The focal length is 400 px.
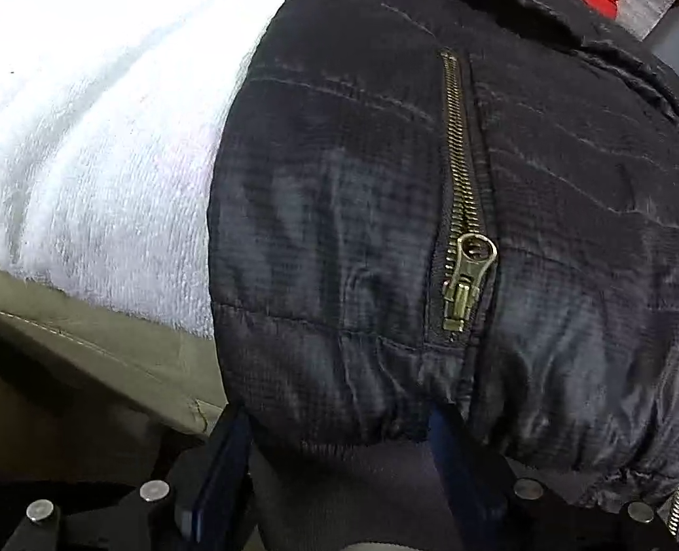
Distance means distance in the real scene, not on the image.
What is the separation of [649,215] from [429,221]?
0.123 metres

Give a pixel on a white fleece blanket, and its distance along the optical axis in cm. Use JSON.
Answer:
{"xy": [64, 122], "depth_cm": 11.9}

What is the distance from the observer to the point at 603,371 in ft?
0.376

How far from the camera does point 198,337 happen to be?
0.420 ft

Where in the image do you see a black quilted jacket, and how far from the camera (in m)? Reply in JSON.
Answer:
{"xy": [503, 226], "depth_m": 0.124}

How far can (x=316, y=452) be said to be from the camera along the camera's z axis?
114 mm

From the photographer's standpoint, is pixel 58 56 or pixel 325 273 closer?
pixel 325 273

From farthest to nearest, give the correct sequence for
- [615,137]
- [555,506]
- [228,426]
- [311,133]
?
[615,137] → [311,133] → [228,426] → [555,506]

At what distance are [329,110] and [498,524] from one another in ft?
0.418

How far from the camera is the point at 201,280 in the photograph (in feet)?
0.398

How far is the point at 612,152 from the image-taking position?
0.166 meters

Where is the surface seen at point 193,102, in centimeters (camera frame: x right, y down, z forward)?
(-5.4, -6.6, 13.4)

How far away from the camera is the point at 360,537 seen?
0.113m

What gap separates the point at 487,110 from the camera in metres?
0.155

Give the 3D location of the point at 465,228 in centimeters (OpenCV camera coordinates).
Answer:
(3.9, -1.5, 12.0)

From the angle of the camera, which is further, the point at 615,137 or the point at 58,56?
the point at 615,137

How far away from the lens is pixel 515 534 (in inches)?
2.45

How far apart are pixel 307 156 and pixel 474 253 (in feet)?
0.191

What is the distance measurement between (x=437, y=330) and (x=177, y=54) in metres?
0.150
